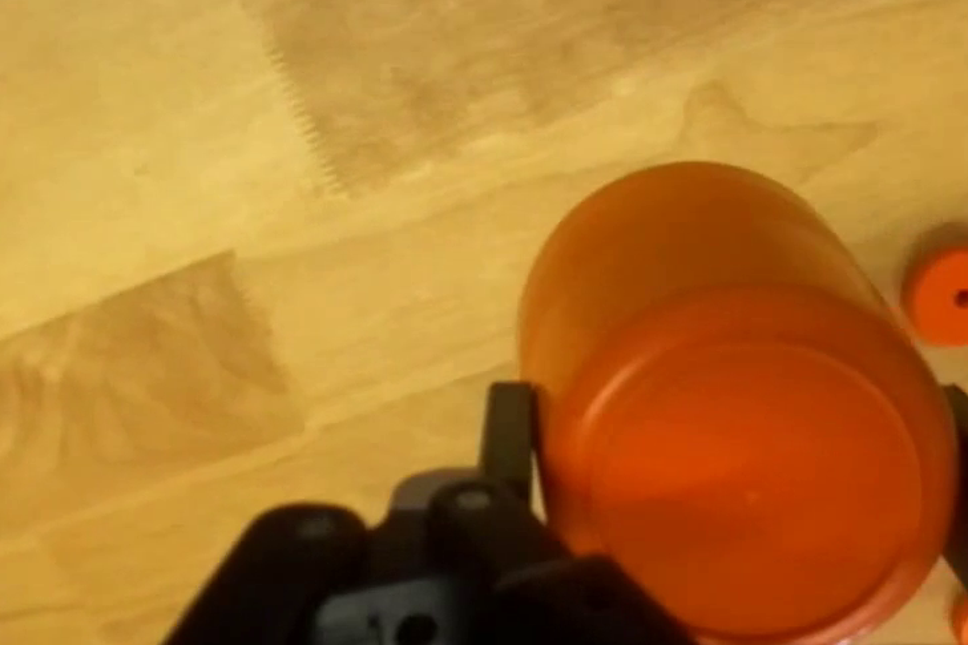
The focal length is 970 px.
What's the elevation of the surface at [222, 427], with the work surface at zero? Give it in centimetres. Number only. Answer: 0.0
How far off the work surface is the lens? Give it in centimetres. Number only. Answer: 34.3
